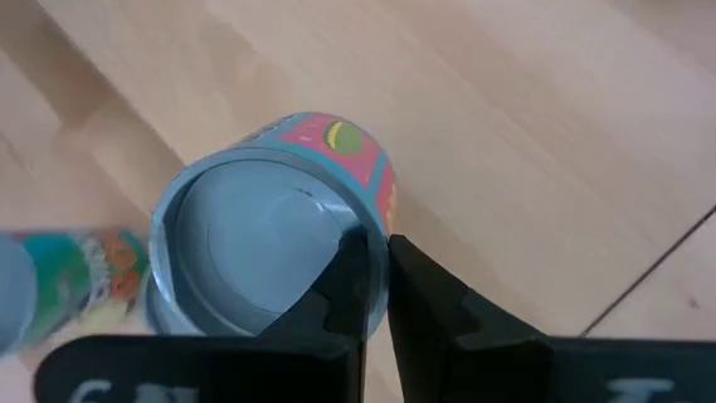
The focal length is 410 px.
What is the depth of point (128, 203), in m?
0.279
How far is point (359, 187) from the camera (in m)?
0.101
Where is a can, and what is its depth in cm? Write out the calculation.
Position in the image: (20, 281)
Edge pixels: (38, 232), (40, 341)
Size in the image = sqrt((40 - 38)^2 + (341 - 232)^2) = 109 px
True size ≈ 5.5 cm
Depth = focal length * true size / size in the image = 410 * 5.5 / 109 = 20.7 cm
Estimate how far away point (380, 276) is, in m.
0.097
